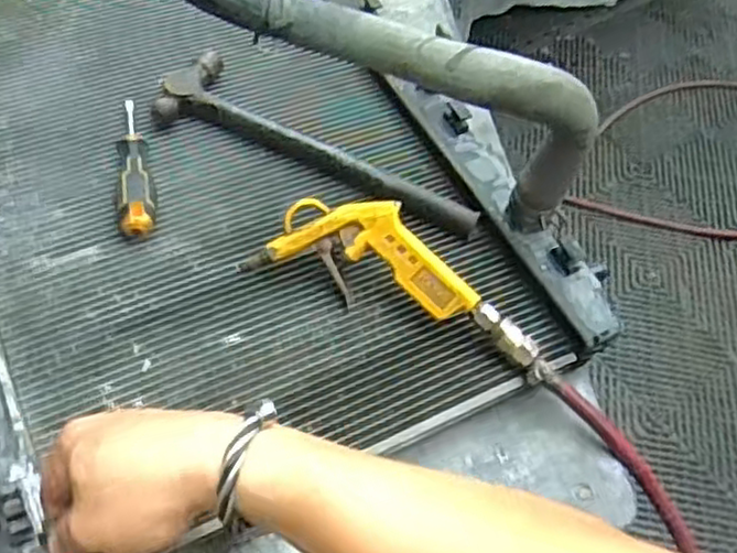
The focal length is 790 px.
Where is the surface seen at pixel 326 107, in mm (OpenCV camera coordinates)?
(-38, -153, 701)

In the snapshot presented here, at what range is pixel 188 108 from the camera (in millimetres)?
680

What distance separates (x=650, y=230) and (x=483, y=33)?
66.4cm

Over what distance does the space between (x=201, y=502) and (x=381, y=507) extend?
0.090 meters

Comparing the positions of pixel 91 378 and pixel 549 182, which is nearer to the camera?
pixel 91 378

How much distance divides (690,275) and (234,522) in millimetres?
1292

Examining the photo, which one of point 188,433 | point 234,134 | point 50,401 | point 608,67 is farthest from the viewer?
point 608,67

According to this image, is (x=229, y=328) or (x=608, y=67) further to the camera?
(x=608, y=67)

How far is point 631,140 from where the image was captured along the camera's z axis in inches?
66.57

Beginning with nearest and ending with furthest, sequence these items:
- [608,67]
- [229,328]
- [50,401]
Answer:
[50,401] → [229,328] → [608,67]

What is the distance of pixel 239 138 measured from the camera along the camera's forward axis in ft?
2.212

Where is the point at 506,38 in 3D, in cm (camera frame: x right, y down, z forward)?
(33.5, -58.1, 189.5)

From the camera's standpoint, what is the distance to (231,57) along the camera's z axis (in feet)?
2.311

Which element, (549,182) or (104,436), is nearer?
(104,436)

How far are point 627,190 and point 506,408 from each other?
116.4 cm

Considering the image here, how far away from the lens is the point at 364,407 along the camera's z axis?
54.9 cm

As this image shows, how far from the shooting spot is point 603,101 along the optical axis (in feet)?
6.374

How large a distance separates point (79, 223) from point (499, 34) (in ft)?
4.930

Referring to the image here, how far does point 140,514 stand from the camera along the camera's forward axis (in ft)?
1.255

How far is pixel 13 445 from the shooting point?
48.6 cm

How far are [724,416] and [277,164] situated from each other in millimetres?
993

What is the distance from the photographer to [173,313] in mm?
567

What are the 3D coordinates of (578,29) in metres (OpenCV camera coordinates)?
(0.511, -0.602, 1.896)
